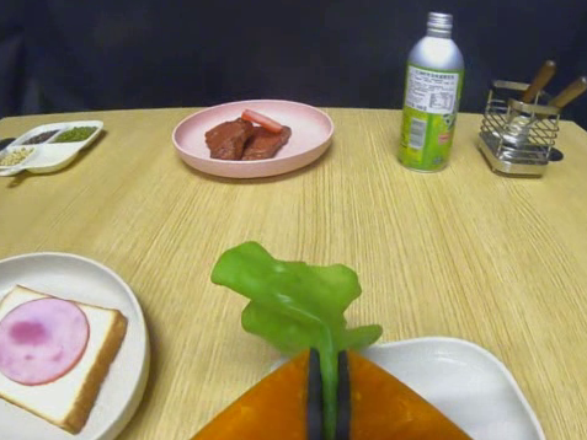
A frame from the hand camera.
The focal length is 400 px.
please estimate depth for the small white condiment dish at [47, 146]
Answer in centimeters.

51.9

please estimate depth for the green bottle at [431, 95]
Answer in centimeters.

39.2

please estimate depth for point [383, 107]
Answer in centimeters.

72.4

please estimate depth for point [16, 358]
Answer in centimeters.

19.7

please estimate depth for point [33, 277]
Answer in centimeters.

27.7

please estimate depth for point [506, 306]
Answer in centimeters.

26.4

